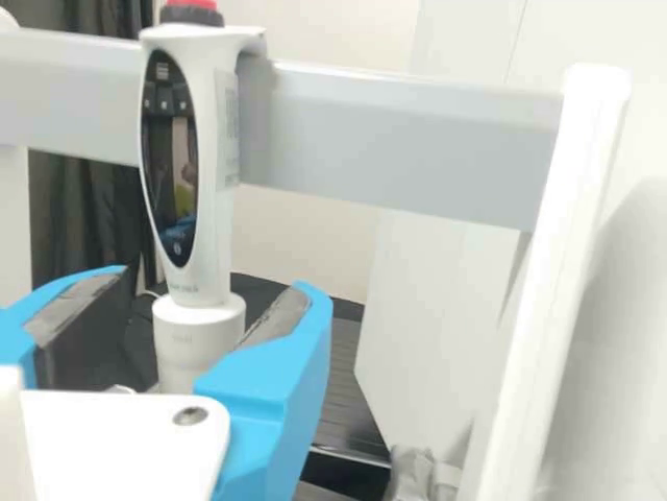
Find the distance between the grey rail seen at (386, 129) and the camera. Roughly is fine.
I'd estimate 18 cm.
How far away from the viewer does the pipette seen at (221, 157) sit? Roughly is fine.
It's 16 cm away.
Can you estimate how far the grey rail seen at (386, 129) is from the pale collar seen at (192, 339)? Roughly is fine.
I get 11 cm.
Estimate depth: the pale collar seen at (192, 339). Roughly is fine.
About 17 cm from the camera.
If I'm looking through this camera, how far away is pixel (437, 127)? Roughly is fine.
About 17 cm from the camera.
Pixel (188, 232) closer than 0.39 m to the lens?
yes
